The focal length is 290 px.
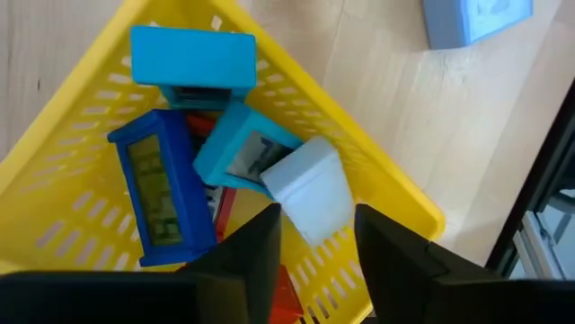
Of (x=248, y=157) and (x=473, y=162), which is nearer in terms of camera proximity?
(x=248, y=157)

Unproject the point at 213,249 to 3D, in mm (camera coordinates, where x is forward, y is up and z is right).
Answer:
(68, -20, -18)

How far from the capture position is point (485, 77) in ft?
0.642

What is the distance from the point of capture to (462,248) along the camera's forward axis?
0.241 metres

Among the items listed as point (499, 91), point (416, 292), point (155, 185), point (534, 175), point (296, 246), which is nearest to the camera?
point (416, 292)

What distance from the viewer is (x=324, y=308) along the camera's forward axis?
154 millimetres

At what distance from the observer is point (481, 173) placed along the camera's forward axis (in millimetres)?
221

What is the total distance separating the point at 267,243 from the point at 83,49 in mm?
126

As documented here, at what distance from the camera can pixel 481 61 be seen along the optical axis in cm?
19.1

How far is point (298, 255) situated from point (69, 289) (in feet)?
0.502

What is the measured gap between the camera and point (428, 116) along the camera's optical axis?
7.57 inches

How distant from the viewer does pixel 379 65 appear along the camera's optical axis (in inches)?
6.77

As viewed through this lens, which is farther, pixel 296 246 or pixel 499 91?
pixel 499 91

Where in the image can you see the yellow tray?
(394, 194)

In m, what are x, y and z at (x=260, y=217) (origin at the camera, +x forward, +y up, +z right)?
(0.091, -0.016, -0.009)

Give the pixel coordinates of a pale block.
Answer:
(309, 184)

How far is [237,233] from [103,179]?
0.101 m

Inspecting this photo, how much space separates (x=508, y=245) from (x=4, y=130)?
35.6cm

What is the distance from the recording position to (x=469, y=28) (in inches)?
6.02
